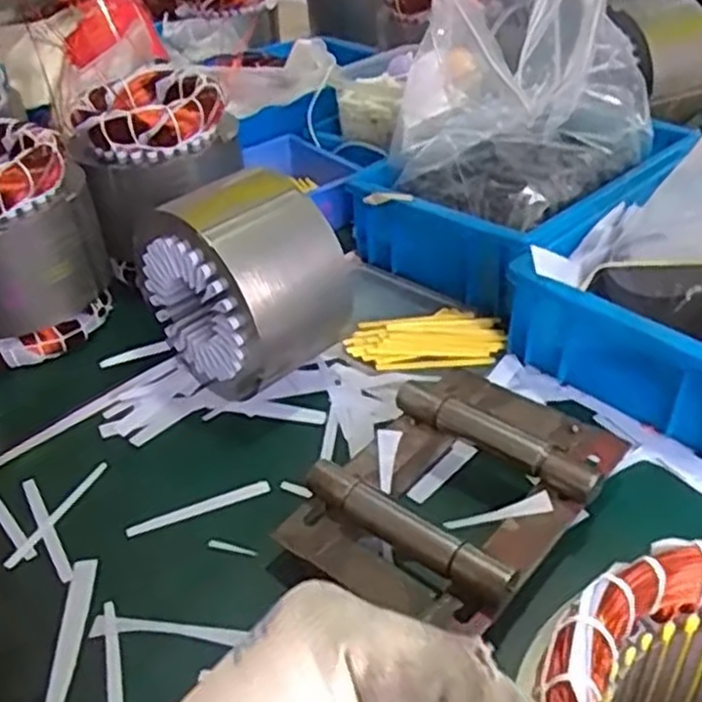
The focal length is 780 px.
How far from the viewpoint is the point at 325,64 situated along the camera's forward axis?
0.834m

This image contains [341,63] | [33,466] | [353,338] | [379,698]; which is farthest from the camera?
[341,63]

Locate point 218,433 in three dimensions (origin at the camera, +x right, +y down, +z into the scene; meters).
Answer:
(-0.099, 0.062, 0.573)

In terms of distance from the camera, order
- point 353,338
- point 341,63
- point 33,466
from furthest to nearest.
point 341,63 → point 353,338 → point 33,466

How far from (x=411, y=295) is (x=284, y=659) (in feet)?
1.681

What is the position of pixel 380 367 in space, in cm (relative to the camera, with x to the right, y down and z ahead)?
(2.3, 1.3, 62.5)

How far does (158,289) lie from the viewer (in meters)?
0.590

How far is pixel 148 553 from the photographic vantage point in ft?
1.612

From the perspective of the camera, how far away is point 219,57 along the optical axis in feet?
3.383

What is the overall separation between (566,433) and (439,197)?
0.259 metres

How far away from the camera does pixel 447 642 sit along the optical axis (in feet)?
0.668

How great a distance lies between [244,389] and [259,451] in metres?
0.064

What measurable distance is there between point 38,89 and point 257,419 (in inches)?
20.87

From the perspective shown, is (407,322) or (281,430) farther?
(407,322)

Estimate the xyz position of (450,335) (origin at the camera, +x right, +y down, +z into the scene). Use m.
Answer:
(0.081, -0.013, 0.648)

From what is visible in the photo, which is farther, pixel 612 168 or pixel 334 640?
pixel 612 168

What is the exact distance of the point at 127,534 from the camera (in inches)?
19.72

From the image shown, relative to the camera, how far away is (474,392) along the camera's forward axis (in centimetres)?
56.3

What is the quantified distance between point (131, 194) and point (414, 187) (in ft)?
0.822

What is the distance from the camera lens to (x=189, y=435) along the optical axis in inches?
22.72

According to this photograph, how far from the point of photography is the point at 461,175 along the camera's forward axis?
687mm

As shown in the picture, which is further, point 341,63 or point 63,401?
point 341,63

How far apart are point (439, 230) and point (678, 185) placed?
0.184 m
